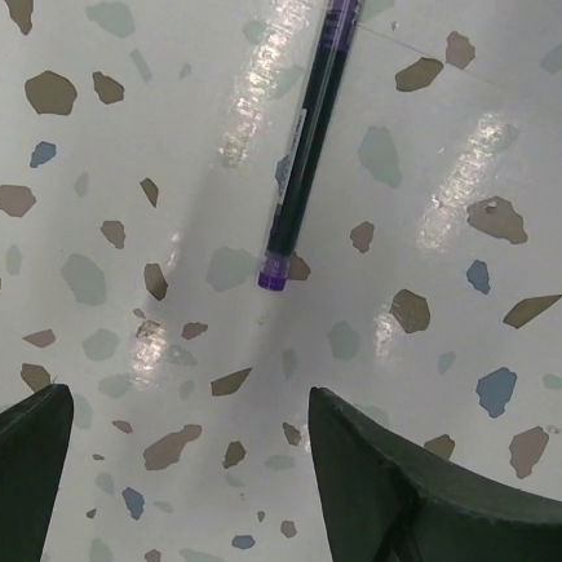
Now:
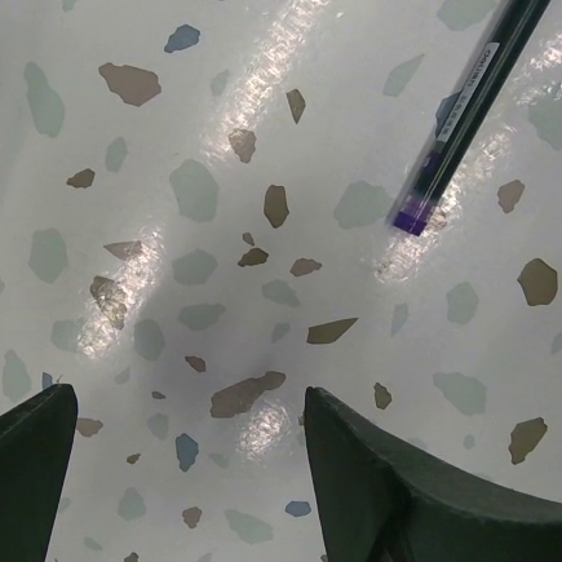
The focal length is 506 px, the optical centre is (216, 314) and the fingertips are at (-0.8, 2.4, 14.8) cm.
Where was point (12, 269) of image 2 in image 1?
out of view
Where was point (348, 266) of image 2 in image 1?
[231, 323]
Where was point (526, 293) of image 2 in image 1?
[401, 323]
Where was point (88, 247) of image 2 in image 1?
[11, 340]
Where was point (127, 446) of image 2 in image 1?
[83, 503]
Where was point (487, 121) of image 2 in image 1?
[319, 175]
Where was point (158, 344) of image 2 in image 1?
[87, 414]
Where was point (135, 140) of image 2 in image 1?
[25, 245]
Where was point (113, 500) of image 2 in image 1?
[83, 551]
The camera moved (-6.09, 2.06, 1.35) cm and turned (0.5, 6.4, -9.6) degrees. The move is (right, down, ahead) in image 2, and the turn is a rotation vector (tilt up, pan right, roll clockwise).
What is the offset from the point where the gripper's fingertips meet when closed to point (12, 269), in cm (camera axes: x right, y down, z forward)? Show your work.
In image 1: out of view, so can't triangulate
Estimated depth ≈ 18.5 cm
Right of the camera = (x - centre x) × depth / focal length = (12 - 216) × 18.5 / 506 = -7.5 cm
Down from the camera = (y - centre y) × depth / focal length = (269 - 314) × 18.5 / 506 = -1.6 cm
From the fingertips = (right, down, depth) - fingertips = (-7.5, -1.6, 18.5) - (-0.8, 2.4, 14.8) = (-6.7, -4.0, 3.7) cm
If I closed now, would that point be between the fingertips? no
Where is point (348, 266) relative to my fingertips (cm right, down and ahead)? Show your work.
In image 1: (231, 323)
Lens distortion: small
Without the rotation = (231, 323) rotated by (-0.5, -6.4, 9.6) degrees = (173, 325)
Parallax in x = 173 - 348 = -175 px
Pixels from centre = 173 - 216 = -43 px
Depth = (focal length × move right - pixels from centre × move ahead) / parallax = (506 × (-6.09) - (-43) × 1.35) / (-175) = (-3081.54 - (-58.05)) / (-175) = -3023.49 / (-175) = 17.3 cm
Right of the camera = (x - centre x) × depth / focal length = (348 - 216) × 17.3 / 506 = 4.5 cm
Down from the camera = (y - centre y) × depth / focal length = (266 - 314) × 17.3 / 506 = -1.6 cm
From the fingertips = (right, down, depth) - fingertips = (4.5, -1.6, 17.3) - (-0.8, 2.4, 14.8) = (5.3, -4.0, 2.5) cm
If I closed now, would that point be between the fingertips? no
